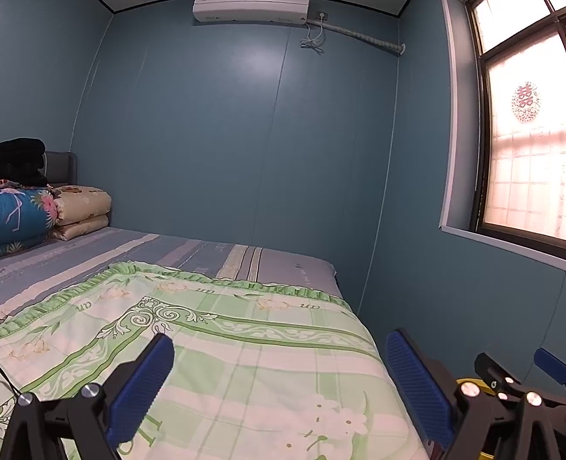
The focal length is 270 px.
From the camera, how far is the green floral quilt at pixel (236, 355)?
~0.540 m.

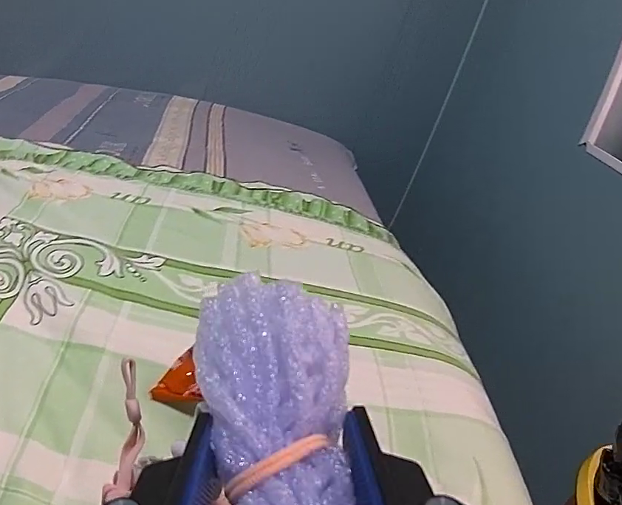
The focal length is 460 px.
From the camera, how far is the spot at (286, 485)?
~0.094 m.

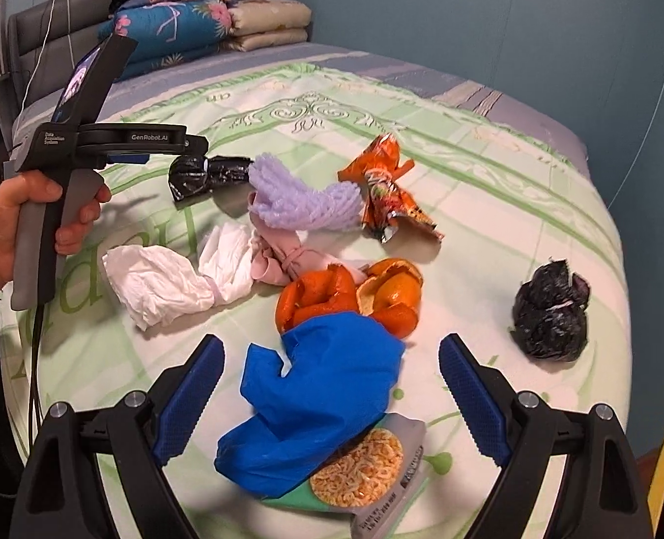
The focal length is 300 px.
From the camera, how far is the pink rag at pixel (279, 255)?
~0.232 m.

